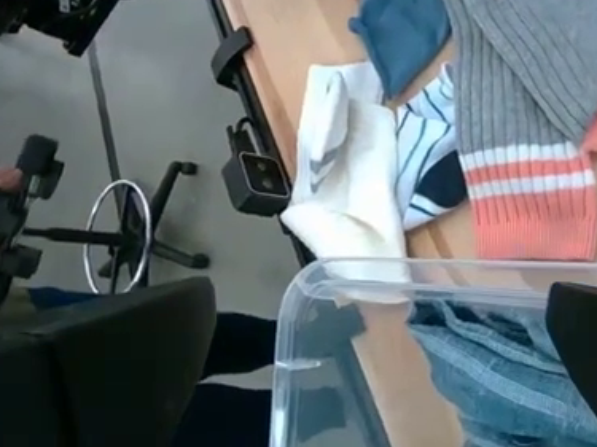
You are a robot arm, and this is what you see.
So how much further back is point (42,46) than point (322,93), then?
Answer:
approximately 283.8 cm
am i right that point (491,202) is further from camera than point (188,113)
Answer:
no
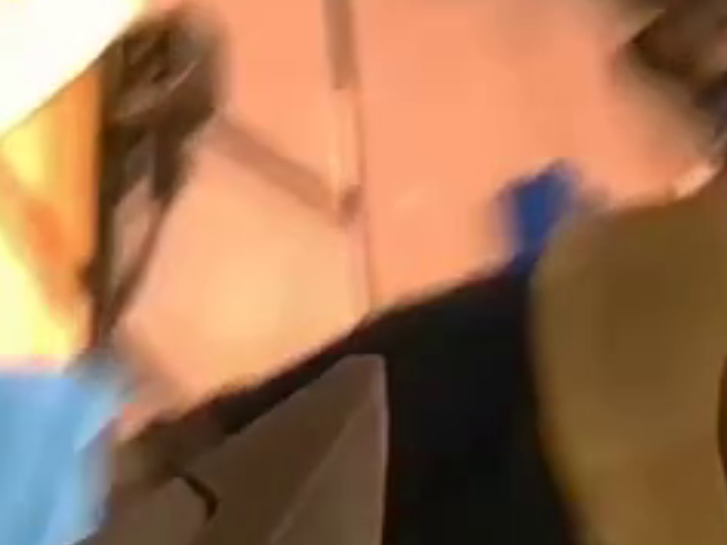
am i right that point (389,90) is further from camera than point (260,275)
Answer:
yes
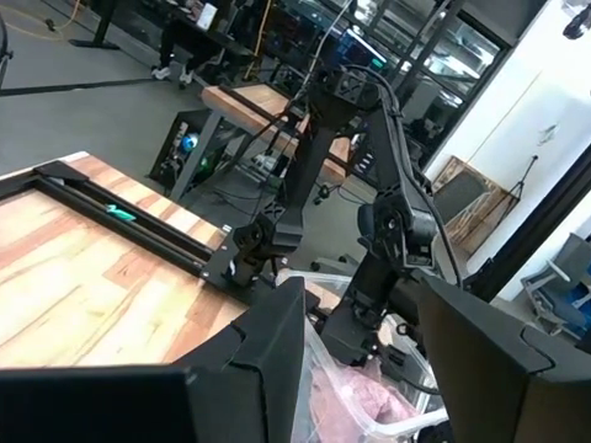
am i right that point (197,129) is further from camera than point (523,100)
Answer:
no
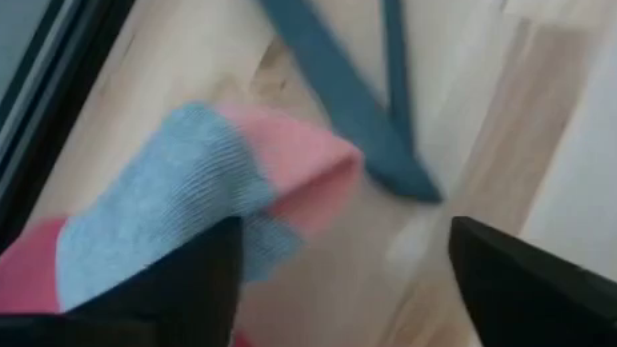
am i right that point (563,40) is further from camera than point (148,30)
Answer:
no
